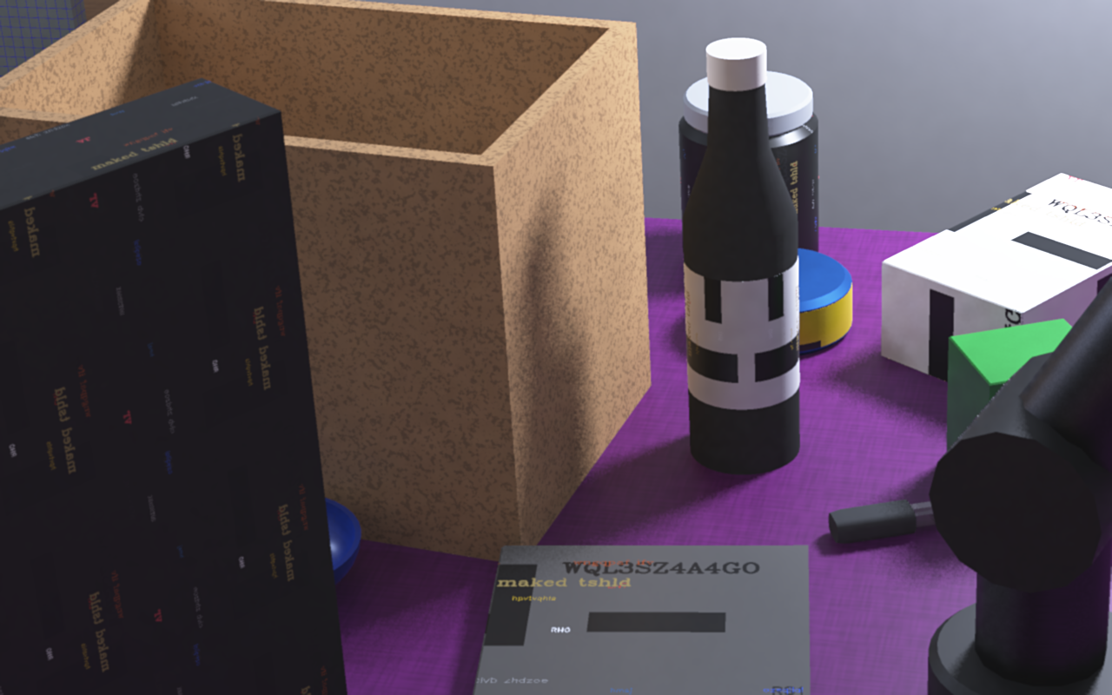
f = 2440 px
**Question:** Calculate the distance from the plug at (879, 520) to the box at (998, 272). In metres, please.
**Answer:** 0.20 meters

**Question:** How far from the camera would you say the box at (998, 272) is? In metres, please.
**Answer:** 1.37 meters

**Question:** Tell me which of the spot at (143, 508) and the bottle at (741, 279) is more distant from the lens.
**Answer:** the bottle at (741, 279)

